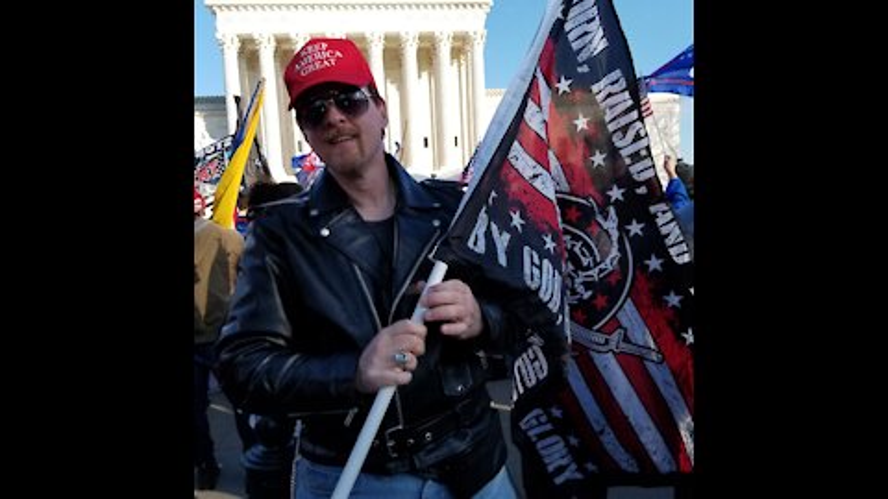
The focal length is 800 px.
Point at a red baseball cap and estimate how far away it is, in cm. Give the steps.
Location: (326, 67)
Edges: (283, 74), (365, 60)
Size in the image = √((365 − 283)² + (74 − 60)²) = 83 px
True size ≈ 16.8 cm
Distance from the camera = focal length × true size / size in the image = 800 × 16.8 / 83 = 161.9 cm
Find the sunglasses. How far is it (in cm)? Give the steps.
Location: (339, 100)
Edges: (296, 115), (370, 97)
Size in the image = √((370 − 296)² + (115 − 97)²) = 76 px
True size ≈ 15.5 cm
Distance from the camera = focal length × true size / size in the image = 800 × 15.5 / 76 = 163.2 cm
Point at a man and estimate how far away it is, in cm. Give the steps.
Location: (209, 324)
Edges: (195, 187), (202, 486)
Size in the image = √((202 − 195)² + (486 − 187)²) = 299 px
True size ≈ 143.9 cm
Distance from the camera = focal length × true size / size in the image = 800 × 143.9 / 299 = 385.0 cm
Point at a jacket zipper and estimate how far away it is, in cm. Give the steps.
Location: (394, 307)
Edges: (346, 425), (396, 224)
Size in the image = √((396 − 346)² + (425 − 224)²) = 207 px
True size ≈ 41.2 cm
Distance from the camera = focal length × true size / size in the image = 800 × 41.2 / 207 = 159.2 cm
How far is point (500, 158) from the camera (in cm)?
169.9
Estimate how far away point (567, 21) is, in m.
1.79
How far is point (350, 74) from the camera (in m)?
1.62
